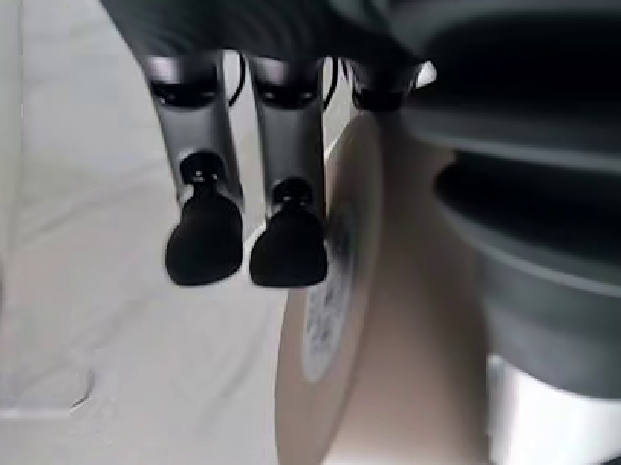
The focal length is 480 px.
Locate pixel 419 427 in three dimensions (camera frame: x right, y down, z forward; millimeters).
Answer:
(22, 39, 89)

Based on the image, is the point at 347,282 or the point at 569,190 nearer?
the point at 569,190

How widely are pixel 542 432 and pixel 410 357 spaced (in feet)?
0.09

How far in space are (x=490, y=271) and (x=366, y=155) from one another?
0.05 m

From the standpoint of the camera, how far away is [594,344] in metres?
0.06

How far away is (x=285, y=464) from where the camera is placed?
12.4 cm

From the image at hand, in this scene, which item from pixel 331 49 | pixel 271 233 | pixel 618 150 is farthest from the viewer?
pixel 271 233

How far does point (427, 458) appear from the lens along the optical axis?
3.51 inches

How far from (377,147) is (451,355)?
0.151ft

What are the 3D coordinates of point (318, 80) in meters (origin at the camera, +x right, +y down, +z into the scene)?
(0.002, -0.034, 0.115)

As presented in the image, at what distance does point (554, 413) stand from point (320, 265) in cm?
6.2

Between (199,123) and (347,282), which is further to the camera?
(199,123)

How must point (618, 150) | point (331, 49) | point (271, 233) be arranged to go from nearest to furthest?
point (618, 150), point (331, 49), point (271, 233)

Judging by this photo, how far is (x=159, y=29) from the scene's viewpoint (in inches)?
3.54

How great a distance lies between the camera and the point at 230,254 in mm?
113

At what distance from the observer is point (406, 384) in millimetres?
89

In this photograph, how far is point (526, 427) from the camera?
6.9cm

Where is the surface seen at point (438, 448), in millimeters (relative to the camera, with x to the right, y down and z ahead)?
(25, 44, 88)

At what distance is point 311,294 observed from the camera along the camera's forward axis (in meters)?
0.12

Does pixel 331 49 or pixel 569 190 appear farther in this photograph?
pixel 331 49

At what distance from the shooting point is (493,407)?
0.08 meters

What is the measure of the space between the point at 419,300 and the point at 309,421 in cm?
4.2

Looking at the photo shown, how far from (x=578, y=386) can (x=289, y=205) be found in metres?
0.08
